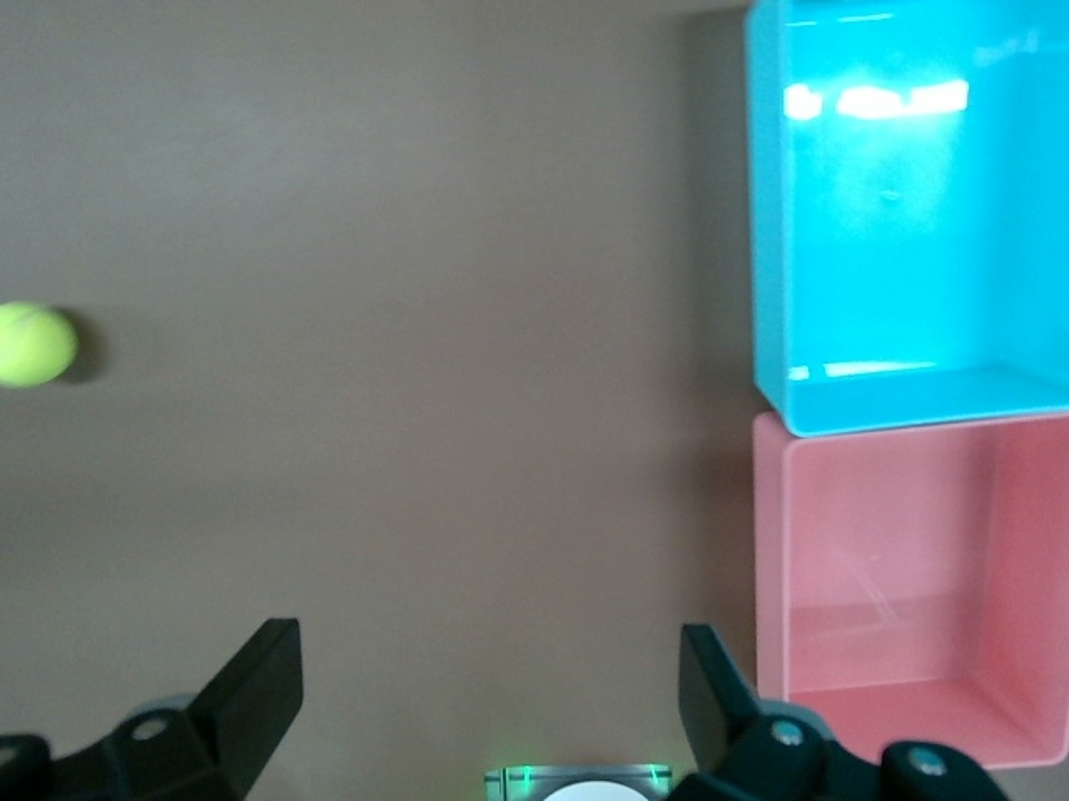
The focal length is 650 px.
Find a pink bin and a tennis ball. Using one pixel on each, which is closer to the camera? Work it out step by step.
Pink bin: at (914, 543), depth ~ 60.9 cm
Tennis ball: at (39, 341), depth ~ 51.1 cm
Depths: 51.1 < 60.9
Answer: tennis ball
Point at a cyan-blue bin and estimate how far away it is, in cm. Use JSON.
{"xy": [911, 117], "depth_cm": 51.3}
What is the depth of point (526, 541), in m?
0.602
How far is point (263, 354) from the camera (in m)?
0.554
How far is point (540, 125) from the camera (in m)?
0.508
